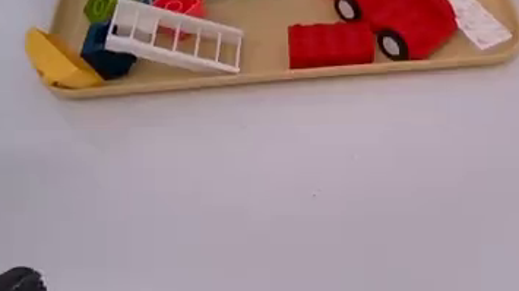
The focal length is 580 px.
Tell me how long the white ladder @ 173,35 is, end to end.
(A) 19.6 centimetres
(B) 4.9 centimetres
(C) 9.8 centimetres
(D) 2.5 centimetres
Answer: C
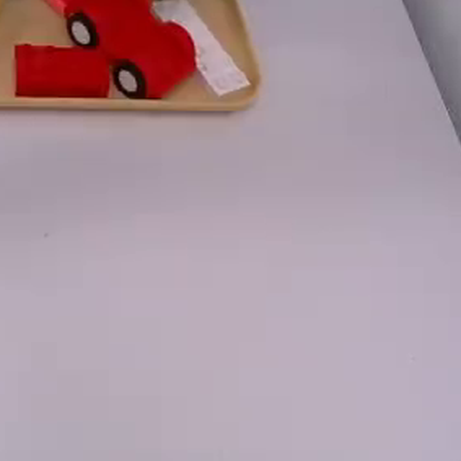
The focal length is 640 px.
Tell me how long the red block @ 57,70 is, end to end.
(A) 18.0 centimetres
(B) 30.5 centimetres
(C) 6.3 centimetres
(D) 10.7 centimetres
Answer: C
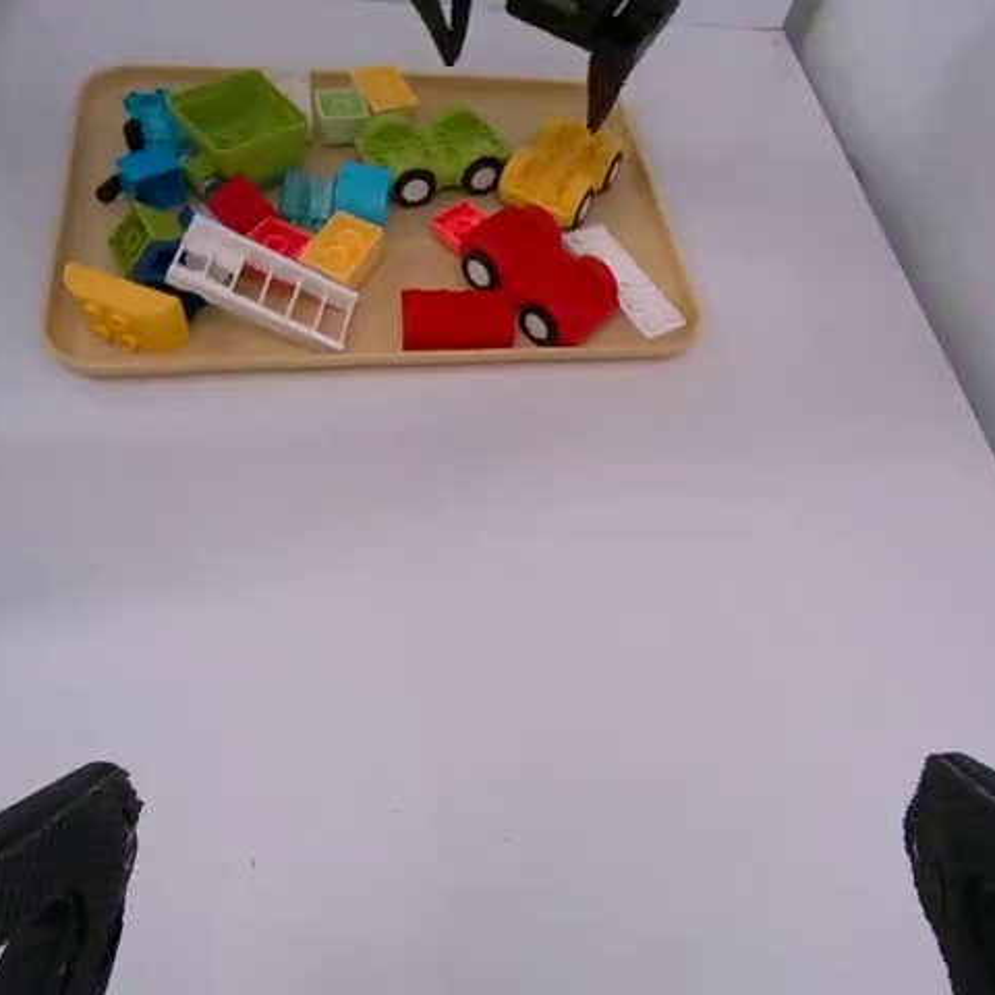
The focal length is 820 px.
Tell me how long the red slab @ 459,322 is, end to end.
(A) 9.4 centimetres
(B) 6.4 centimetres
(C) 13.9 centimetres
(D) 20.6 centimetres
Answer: B
